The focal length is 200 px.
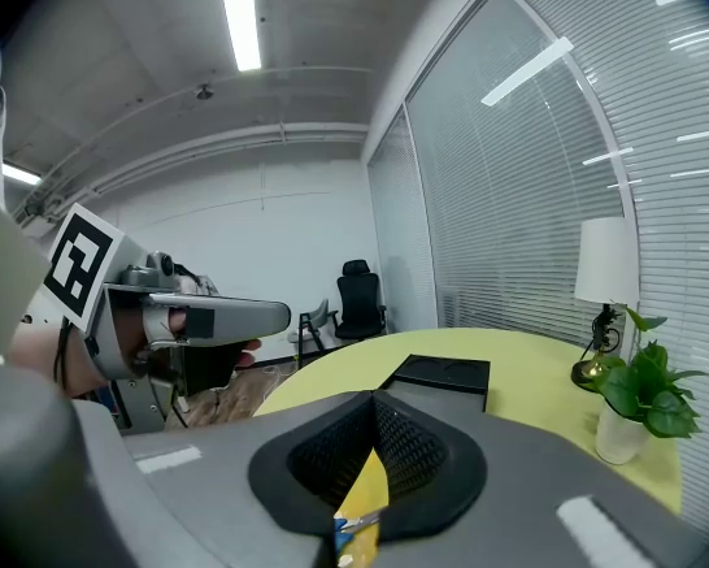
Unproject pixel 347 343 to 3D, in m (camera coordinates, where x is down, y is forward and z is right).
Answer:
(0.815, 2.608, -0.105)

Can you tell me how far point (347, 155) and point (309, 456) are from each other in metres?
3.099

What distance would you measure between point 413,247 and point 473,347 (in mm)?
1067

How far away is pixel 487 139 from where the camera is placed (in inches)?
26.53

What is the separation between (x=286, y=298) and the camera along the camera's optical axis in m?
2.456

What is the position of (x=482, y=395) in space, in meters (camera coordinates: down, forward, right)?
(0.206, 0.284, 0.231)

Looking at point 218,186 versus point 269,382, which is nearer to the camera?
point 269,382

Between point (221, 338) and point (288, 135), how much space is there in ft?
8.601

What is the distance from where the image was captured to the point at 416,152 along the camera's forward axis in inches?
49.28

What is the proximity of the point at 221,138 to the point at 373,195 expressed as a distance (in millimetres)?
1892

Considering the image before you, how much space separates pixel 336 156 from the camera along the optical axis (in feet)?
8.169

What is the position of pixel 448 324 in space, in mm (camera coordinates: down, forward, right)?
(273, 1215, 634)

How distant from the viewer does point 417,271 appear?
1.526 m

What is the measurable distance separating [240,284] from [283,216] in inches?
39.71

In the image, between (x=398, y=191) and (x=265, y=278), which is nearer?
(x=398, y=191)

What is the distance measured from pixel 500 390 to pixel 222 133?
116.67 inches

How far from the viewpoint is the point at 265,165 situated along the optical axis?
7.622 feet

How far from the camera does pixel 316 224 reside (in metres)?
2.477

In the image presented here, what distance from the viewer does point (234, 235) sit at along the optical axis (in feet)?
7.537

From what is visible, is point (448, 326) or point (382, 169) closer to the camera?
point (448, 326)

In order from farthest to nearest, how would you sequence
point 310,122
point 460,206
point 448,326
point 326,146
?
point 326,146
point 310,122
point 448,326
point 460,206

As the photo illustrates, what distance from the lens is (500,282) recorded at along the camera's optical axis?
30.35 inches

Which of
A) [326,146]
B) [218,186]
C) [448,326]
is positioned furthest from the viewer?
[326,146]
